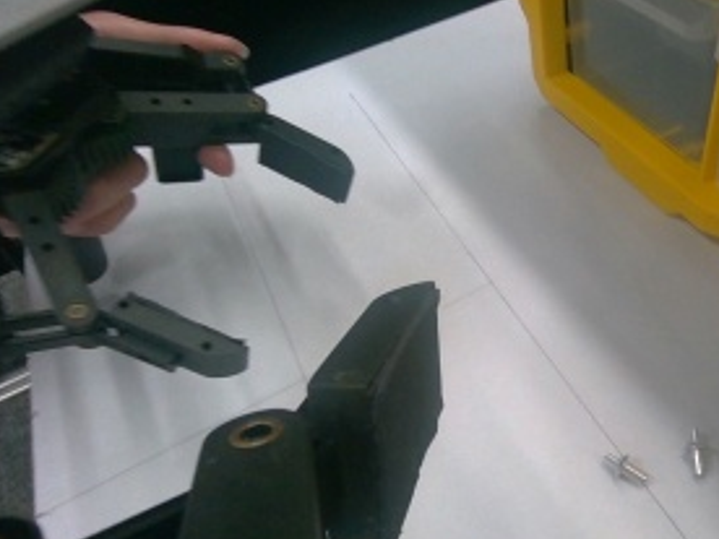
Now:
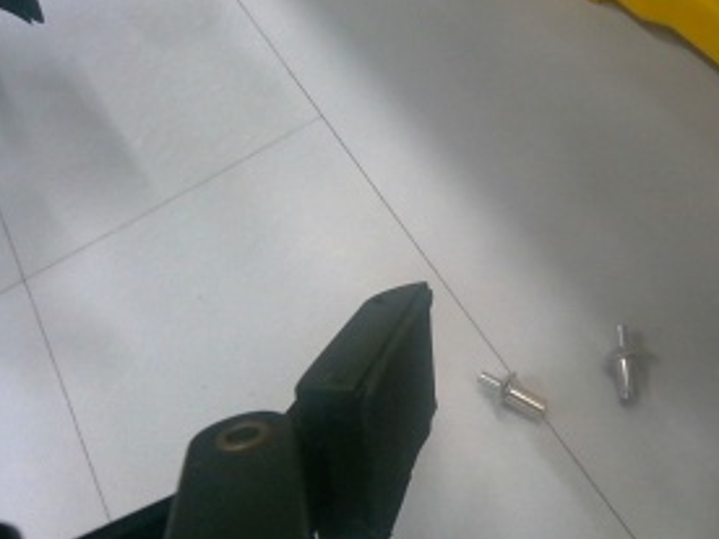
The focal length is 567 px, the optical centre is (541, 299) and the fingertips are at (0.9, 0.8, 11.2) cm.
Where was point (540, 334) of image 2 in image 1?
[641, 432]
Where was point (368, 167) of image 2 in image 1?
[523, 318]
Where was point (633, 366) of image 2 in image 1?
[703, 455]
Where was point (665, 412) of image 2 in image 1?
out of view
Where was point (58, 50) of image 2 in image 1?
[319, 227]
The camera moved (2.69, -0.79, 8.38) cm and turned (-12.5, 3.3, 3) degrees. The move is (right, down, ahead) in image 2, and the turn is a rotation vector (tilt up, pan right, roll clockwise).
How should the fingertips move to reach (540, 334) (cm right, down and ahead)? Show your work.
In image 1: (641, 432)
Lens distortion: small
With the camera's turn undone = (641, 432) rotated by (12.5, -3.3, -3) degrees = (609, 301)
Disparity in x = 609 - 540 = 69 px
Pixels from centre = 609 - 541 = 68 px
Depth = (focal length * move right - pixels from centre * move ahead) / disparity = (567 * 2.69 - 68 * 8.38) / 69 = (1525.23 - 569.84) / 69 = 955.39 / 69 = 13.8 cm
Right of the camera = (x - centre x) * depth / focal length = (540 - 541) * 13.8 / 567 = 0.0 cm
Down from the camera = (y - centre y) * depth / focal length = (334 - 299) * 13.8 / 567 = 0.9 cm
From the fingertips = (right, down, depth) - fingertips = (0.0, 0.9, 13.8) - (0.9, 0.8, 11.2) = (-0.9, 0.1, 2.6) cm
Would closing now pinch that exact spot? no
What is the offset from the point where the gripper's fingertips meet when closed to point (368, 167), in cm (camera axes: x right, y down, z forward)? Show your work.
In image 1: (523, 318)
Lens distortion: small
With the camera's turn undone = (523, 318) rotated by (12.5, -3.3, -3) degrees = (487, 195)
Disparity in x = 487 - 368 = 119 px
Pixels from centre = 487 - 541 = -54 px
Depth = (focal length * move right - pixels from centre * move ahead) / disparity = (567 * 2.69 - (-54) * 8.38) / 119 = (1525.23 - (-452.52)) / 119 = 1977.75 / 119 = 16.6 cm
Right of the camera = (x - centre x) * depth / focal length = (368 - 541) * 16.6 / 567 = -5.1 cm
Down from the camera = (y - centre y) * depth / focal length = (167 - 299) * 16.6 / 567 = -3.9 cm
From the fingertips = (right, down, depth) - fingertips = (-5.1, -3.9, 16.6) - (0.9, 0.8, 11.2) = (-6.0, -4.7, 5.4) cm
Would closing now pinch that exact spot? no
